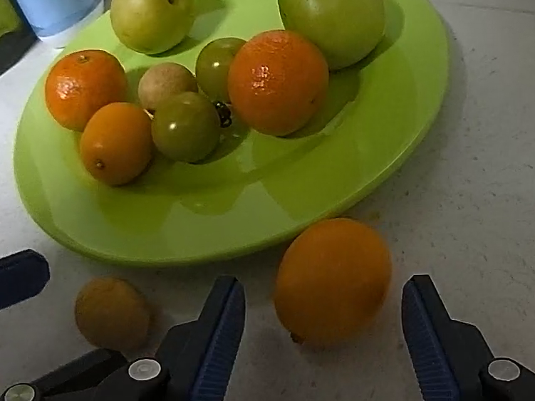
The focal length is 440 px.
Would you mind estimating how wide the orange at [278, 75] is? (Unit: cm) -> 3.8
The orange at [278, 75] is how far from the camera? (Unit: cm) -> 15.5
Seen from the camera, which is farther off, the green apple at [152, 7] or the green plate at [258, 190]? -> green apple
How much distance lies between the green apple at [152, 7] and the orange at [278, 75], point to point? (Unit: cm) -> 9.8
